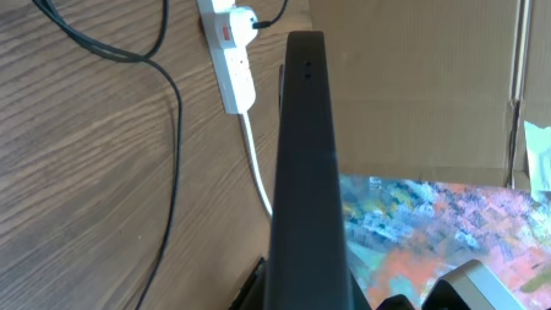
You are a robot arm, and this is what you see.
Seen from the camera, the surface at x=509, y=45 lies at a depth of 75 cm.
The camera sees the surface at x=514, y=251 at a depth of 97 cm.
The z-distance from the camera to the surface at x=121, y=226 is 44 cm.
